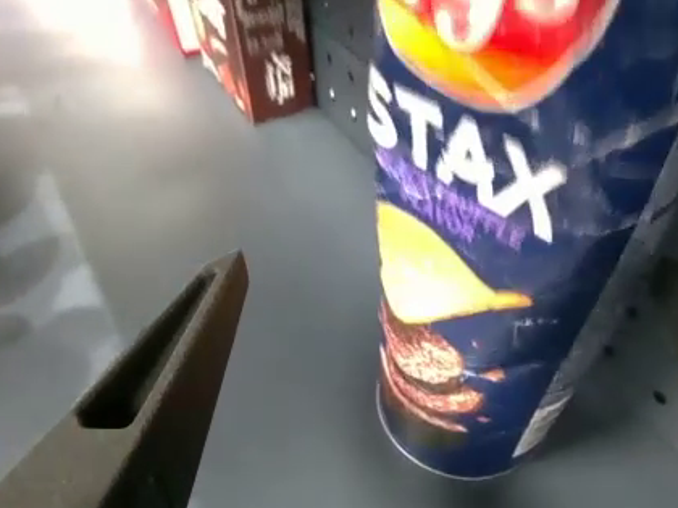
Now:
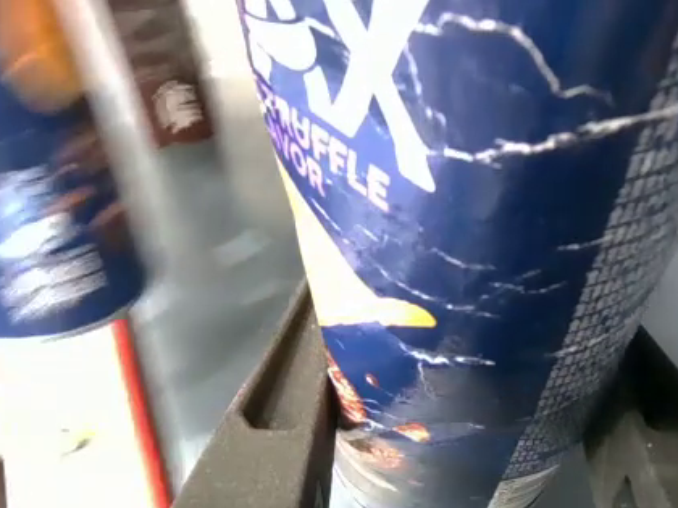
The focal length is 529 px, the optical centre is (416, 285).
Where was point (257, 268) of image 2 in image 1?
out of view
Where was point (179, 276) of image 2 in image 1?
out of view
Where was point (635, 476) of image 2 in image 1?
on the gripper
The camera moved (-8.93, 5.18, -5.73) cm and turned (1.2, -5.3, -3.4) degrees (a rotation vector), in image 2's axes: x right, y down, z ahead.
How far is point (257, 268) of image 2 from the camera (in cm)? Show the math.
Same point in image 1: out of view, so can't triangulate
Estimated depth: about 27.5 cm
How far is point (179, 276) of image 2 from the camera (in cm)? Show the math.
Same point in image 1: out of view, so can't triangulate
Estimated depth: about 27.2 cm
